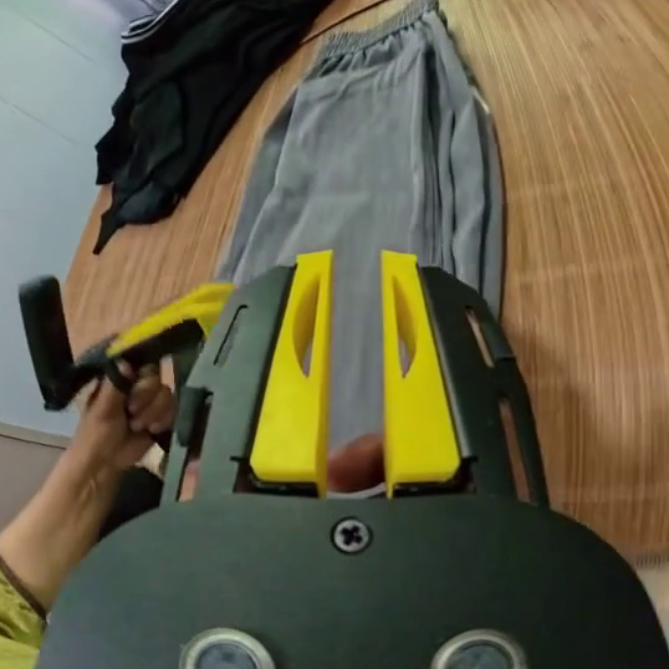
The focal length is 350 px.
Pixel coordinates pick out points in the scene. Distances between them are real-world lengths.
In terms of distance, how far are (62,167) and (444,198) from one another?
2015 mm

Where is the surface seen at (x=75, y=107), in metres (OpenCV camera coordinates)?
(-1.470, -1.156, 1.323)

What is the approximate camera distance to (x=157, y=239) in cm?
63.7

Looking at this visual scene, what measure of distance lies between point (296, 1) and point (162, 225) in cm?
54.1

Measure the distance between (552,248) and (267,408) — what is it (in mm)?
218

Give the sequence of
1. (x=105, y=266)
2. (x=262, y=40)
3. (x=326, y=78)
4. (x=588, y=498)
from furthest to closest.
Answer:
(x=105, y=266)
(x=262, y=40)
(x=326, y=78)
(x=588, y=498)

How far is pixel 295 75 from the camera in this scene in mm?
491

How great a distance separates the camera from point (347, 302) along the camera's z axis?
284 mm

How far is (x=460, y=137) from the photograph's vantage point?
9.21 inches

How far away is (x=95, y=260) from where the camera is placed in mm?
957

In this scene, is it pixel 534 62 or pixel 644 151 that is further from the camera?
pixel 534 62

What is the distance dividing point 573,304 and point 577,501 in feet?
0.395

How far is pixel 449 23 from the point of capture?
0.305 meters

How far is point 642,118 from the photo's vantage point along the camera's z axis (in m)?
0.164

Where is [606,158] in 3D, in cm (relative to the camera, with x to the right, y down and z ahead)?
(20.1, -12.1, 18.3)

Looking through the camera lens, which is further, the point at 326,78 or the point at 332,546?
the point at 326,78

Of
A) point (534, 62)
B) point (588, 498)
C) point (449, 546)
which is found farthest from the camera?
point (534, 62)

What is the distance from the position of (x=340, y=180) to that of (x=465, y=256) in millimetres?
172

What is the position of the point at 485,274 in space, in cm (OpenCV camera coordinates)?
(10.1, -3.8, 21.5)

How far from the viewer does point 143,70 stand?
0.616 meters

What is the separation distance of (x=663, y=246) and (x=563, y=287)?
0.075 m

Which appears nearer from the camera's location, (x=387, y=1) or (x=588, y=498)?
(x=588, y=498)

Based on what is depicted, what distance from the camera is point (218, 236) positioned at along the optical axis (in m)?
0.475
